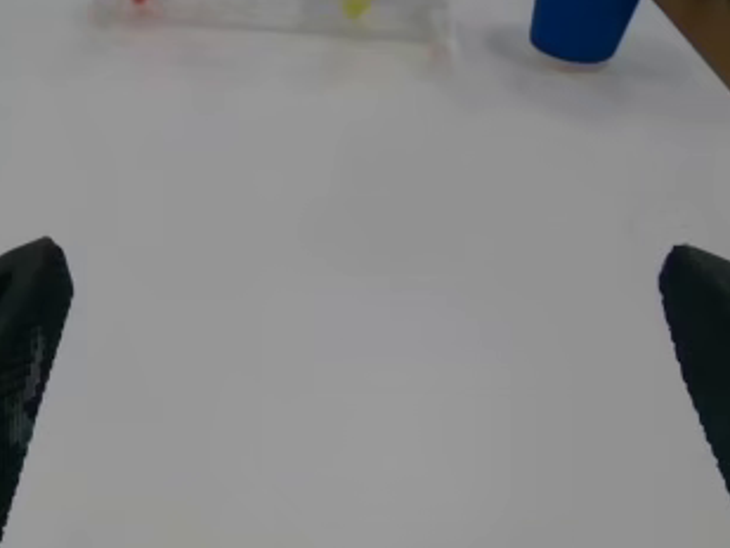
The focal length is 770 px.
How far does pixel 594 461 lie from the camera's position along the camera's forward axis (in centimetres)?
28.0

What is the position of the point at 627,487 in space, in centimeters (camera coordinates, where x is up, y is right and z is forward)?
(-7.5, 9.1, 27.3)

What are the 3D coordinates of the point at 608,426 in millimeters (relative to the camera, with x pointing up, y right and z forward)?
(-58, 91, 294)

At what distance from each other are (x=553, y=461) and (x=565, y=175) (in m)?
0.195

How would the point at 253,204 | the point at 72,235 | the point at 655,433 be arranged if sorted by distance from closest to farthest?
the point at 655,433 → the point at 72,235 → the point at 253,204

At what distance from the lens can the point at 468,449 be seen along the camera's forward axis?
0.907 ft

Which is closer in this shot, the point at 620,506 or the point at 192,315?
the point at 620,506

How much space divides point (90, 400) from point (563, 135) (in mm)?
312

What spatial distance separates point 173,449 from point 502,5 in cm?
46.8

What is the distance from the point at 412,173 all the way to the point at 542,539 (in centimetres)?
21.5

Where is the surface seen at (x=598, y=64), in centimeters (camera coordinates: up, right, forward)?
(14.1, 15.7, 53.8)

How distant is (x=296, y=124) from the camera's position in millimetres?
437

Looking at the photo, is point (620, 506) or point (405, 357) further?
point (405, 357)

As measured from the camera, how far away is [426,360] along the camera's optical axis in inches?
12.15

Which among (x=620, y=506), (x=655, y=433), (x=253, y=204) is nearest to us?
(x=620, y=506)

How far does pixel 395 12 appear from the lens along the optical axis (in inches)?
20.80

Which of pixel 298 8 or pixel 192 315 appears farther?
pixel 298 8

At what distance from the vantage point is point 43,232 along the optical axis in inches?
13.38

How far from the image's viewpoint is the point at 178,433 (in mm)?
265

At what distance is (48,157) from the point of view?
1.262ft

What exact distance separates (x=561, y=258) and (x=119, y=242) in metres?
0.205

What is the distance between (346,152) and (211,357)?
0.167m

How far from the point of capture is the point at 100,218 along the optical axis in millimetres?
353
